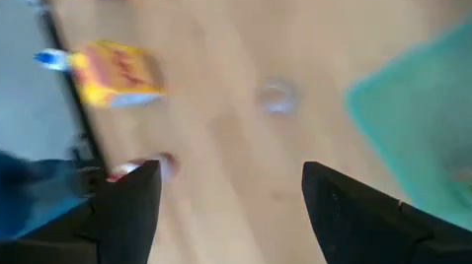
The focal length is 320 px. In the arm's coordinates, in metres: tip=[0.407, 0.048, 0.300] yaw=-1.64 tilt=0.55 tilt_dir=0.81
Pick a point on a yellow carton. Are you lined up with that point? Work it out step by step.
Yellow carton: at (118, 78)
Where the gripper would land: (323, 131)
Error right in the image ~ -0.222 m
Error up in the image ~ 0.064 m
Image right, in the arm's axes = (cos(yaw), sin(yaw)) = (cos(-1.64), sin(-1.64)) = (-0.069, -0.998)
Image up, in the arm's axes = (-sin(yaw), cos(yaw)) = (0.998, -0.069)
Move = error right * image right + error up * image up = -0.222 * (-0.069, -0.998) + 0.064 * (0.998, -0.069) = (0.079, 0.217) m
New position = tip + move = (0.407, 0.048) + (0.079, 0.217) = (0.486, 0.265) m
Distance to move = sqrt(0.079**2 + 0.217**2) = 0.231 m
Lined up (within 0.02 m)? 0.231 >= 0.02, so no
